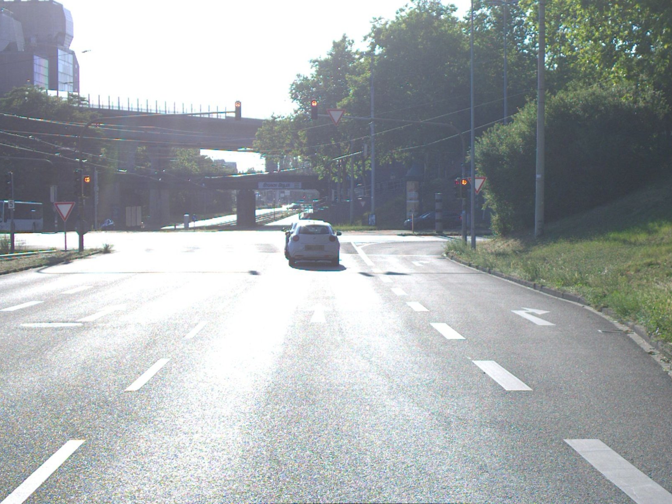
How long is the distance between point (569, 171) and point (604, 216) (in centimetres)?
572

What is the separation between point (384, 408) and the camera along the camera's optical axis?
11.7 m

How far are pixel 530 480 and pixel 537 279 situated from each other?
28563 millimetres

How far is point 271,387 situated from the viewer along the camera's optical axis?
1303 cm

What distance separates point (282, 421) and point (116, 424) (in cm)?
123

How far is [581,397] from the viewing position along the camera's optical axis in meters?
12.5

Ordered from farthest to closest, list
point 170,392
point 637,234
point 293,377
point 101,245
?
point 101,245 > point 637,234 > point 293,377 > point 170,392

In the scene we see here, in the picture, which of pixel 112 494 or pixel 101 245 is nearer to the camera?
pixel 112 494

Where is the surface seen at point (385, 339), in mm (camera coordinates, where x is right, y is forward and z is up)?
(634, 18481, -1125)

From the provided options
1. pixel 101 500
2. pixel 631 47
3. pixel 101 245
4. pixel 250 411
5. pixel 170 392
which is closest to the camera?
pixel 101 500

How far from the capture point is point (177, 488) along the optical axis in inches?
321

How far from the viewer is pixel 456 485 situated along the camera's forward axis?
8.39 m

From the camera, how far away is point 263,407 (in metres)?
11.8

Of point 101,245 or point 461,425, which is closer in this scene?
point 461,425

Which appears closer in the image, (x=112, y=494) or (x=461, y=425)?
(x=112, y=494)

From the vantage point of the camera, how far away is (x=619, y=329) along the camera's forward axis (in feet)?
67.5

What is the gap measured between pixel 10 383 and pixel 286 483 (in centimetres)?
581

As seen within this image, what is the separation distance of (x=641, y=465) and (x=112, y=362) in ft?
25.1

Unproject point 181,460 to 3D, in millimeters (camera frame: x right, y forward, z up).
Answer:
(-1001, 9350, -1339)

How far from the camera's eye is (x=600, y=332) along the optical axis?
19787mm

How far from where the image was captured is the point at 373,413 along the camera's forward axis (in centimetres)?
1130

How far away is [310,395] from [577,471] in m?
4.08

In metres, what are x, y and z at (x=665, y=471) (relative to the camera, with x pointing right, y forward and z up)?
(2.02, 8.81, -1.34)
